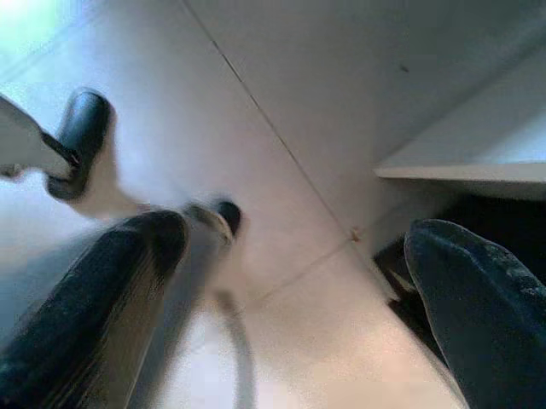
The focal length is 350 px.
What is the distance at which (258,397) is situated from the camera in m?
0.678

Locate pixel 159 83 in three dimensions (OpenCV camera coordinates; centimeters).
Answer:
(-19.8, -20.4, 59.8)

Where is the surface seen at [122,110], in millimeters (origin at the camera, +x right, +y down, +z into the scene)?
(-264, -158, 603)

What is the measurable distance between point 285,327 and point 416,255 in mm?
616

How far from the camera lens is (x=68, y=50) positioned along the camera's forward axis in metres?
0.594

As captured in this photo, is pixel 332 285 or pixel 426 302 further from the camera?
pixel 332 285

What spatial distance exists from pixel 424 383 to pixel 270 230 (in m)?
0.444

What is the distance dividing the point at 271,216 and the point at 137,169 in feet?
0.830

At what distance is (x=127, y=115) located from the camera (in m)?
0.604

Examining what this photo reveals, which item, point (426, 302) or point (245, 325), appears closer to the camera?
point (426, 302)

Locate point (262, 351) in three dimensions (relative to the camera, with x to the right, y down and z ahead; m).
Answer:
(-0.021, 0.293, 0.669)

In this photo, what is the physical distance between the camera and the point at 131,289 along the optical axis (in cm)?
6.7

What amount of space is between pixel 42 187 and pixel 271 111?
0.423 meters

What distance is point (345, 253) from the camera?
2.143 ft

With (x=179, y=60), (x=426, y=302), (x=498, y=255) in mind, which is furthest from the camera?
(x=179, y=60)

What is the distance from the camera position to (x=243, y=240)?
642 millimetres

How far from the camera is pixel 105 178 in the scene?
0.612 m

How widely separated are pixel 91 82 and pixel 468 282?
26.37 inches

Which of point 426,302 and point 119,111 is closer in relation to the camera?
point 426,302

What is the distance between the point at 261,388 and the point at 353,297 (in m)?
0.256

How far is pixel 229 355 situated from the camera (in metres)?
0.668

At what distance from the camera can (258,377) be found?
2.218 feet

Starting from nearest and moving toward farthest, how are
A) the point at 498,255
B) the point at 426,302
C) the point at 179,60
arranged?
1. the point at 498,255
2. the point at 426,302
3. the point at 179,60
